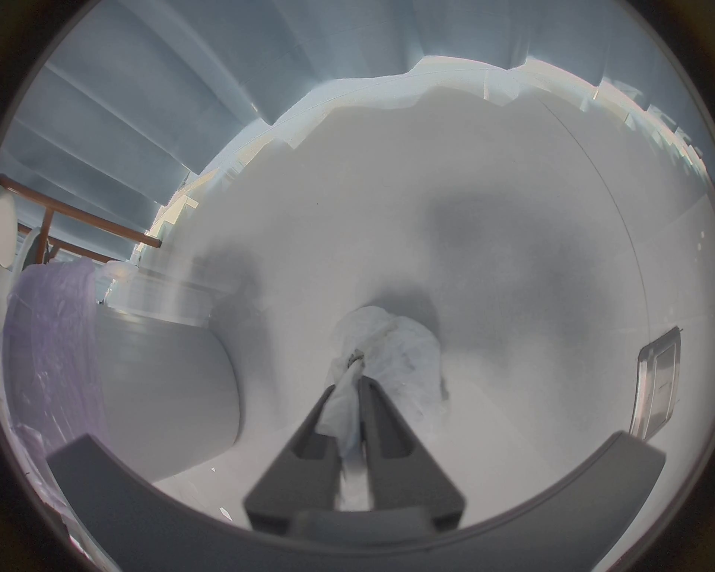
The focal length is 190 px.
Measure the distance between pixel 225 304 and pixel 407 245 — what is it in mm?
243

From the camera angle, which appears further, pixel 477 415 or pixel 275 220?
pixel 275 220

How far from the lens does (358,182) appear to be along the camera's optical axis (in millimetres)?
197

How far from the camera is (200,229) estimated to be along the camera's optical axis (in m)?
0.32

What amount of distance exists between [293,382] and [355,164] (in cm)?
24.8

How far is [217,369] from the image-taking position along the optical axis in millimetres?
178

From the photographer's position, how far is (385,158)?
19.2 centimetres

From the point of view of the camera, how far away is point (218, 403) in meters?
0.16

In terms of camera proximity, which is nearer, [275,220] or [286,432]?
[286,432]

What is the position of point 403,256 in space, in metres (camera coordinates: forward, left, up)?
(0.162, -0.040, 0.026)

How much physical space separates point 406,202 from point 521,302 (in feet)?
0.43

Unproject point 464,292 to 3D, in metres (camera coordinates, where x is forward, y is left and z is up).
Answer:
(0.138, -0.083, -0.004)

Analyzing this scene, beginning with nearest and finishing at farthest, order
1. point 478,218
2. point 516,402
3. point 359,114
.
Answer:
point 516,402 → point 478,218 → point 359,114

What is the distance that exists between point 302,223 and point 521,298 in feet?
0.74

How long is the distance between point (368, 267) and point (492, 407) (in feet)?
0.50

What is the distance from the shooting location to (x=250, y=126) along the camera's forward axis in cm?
31.1

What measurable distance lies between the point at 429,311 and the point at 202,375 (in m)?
0.23

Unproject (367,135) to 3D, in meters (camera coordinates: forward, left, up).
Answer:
(0.211, -0.013, 0.196)

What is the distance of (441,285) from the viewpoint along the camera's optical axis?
0.15 m

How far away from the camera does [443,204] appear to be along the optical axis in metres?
0.16

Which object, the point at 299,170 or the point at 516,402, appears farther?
the point at 299,170

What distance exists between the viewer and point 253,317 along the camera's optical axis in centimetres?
20.9

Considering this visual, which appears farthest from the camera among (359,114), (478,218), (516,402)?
(359,114)
